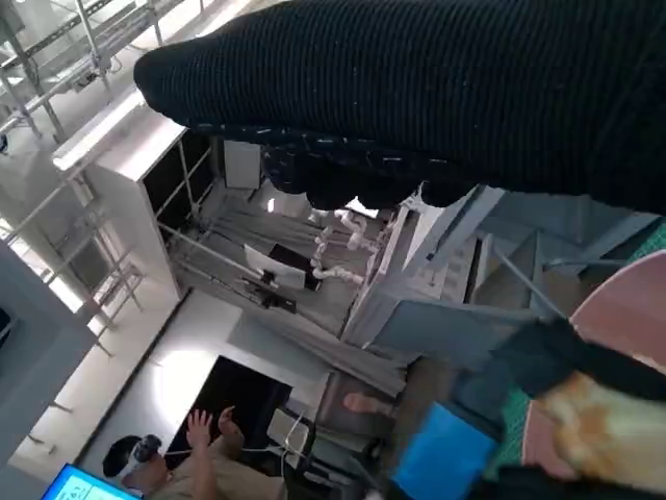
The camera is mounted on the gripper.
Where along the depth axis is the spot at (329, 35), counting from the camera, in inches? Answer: 3.0 inches
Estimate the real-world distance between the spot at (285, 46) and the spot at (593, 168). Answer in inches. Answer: 2.3 inches
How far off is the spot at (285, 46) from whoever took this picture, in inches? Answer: 3.1 inches
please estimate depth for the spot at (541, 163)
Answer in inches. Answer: 2.8 inches
